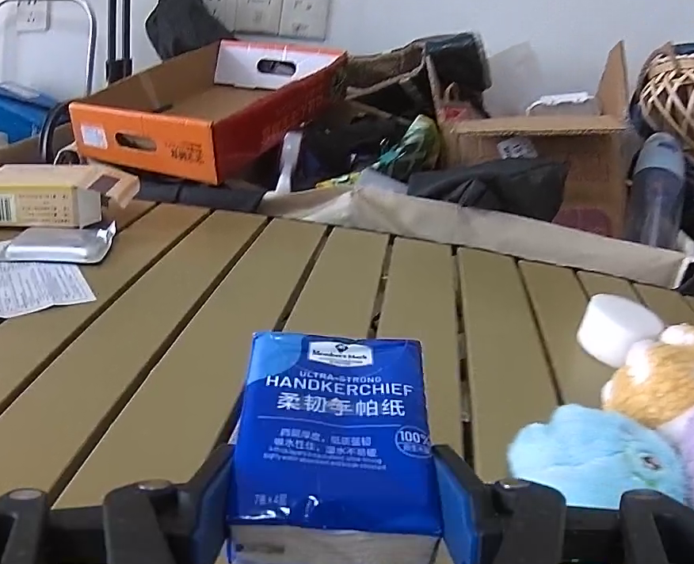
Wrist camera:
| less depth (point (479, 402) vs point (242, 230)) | point (479, 402) |
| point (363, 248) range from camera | 530 mm |
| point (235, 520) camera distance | 122 mm |
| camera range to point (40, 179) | 487 mm |
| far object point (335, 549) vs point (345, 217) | point (345, 217) |
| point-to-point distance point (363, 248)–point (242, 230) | 112 mm |
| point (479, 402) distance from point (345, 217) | 301 mm |
